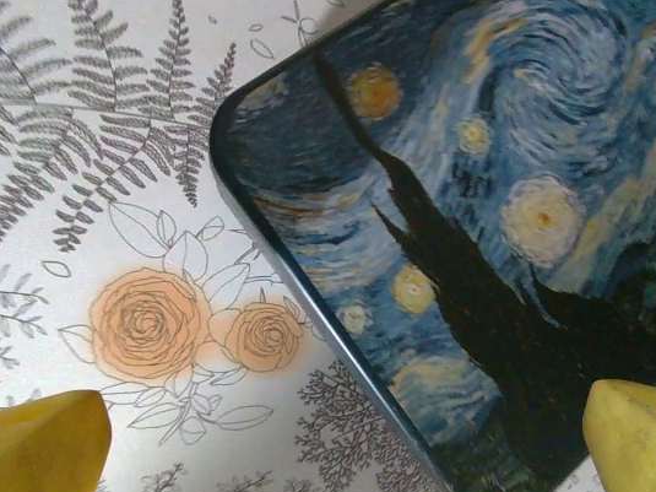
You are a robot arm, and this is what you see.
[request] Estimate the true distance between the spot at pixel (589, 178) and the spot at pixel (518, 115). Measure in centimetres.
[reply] approx 2.7 cm
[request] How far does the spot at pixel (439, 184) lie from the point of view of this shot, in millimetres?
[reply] Looks like 115 mm.
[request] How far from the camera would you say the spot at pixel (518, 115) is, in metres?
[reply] 0.120 m from the camera.
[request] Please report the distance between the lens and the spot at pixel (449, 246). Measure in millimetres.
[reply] 116 mm from the camera.
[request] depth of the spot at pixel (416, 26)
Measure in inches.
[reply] About 4.4 in from the camera.
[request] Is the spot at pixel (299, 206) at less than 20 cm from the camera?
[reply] Yes.
